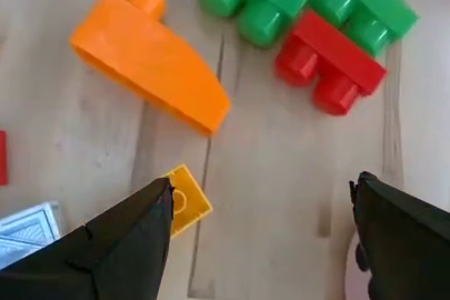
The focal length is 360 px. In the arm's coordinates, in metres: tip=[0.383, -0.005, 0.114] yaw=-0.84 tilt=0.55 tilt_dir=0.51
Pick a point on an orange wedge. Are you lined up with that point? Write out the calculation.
Orange wedge: at (153, 60)
Going straight down, the gripper lands at: (225, 197)
Error right in the picture ≈ -0.045 m
Error up in the picture ≈ 0.074 m
Picture right, in the arm's axes = (cos(yaw), sin(yaw)) = (cos(-0.84), sin(-0.84)) = (0.667, -0.745)
Picture up, in the arm's axes = (-sin(yaw), cos(yaw)) = (0.745, 0.667)
Move = error right * picture right + error up * picture up = -0.045 * (0.667, -0.745) + 0.074 * (0.745, 0.667) = (0.025, 0.083) m
Target = tip + move = (0.383, -0.005) + (0.025, 0.083) = (0.408, 0.078) m
Length of the move = sqrt(0.025^2 + 0.083^2) = 0.087 m
Lined up (within 0.02 m)? 0.087 >= 0.02, so no
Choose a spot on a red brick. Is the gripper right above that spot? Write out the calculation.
Red brick: at (331, 60)
Going straight down, the gripper lands at: (225, 197)
Error right in the picture ≈ 0.060 m
Error up in the picture ≈ 0.082 m
Picture right, in the arm's axes = (cos(yaw), sin(yaw)) = (cos(-0.84), sin(-0.84)) = (0.667, -0.745)
Picture up, in the arm's axes = (-sin(yaw), cos(yaw)) = (0.745, 0.667)
Move = error right * picture right + error up * picture up = 0.060 * (0.667, -0.745) + 0.082 * (0.745, 0.667) = (0.101, 0.010) m
Target = tip + move = (0.383, -0.005) + (0.101, 0.010) = (0.484, 0.005) m
Length of the move = sqrt(0.101^2 + 0.010^2) = 0.101 m
Lined up (within 0.02 m)? 0.101 >= 0.02, so no
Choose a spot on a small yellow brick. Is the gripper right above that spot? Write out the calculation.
Small yellow brick: at (183, 199)
Going straight down, the gripper lands at: (225, 197)
Error right in the picture ≈ -0.027 m
Error up in the picture ≈ -0.001 m
Picture right, in the arm's axes = (cos(yaw), sin(yaw)) = (cos(-0.84), sin(-0.84)) = (0.667, -0.745)
Picture up, in the arm's axes = (-sin(yaw), cos(yaw)) = (0.745, 0.667)
Move = error right * picture right + error up * picture up = -0.027 * (0.667, -0.745) + (-0.001) * (0.745, 0.667) = (-0.019, 0.019) m
Target = tip + move = (0.383, -0.005) + (-0.019, 0.019) = (0.364, 0.014) m
Length of the move = sqrt((-0.019)^2 + 0.019^2) = 0.027 m
Lined up (within 0.02 m)? 0.027 >= 0.02, so no
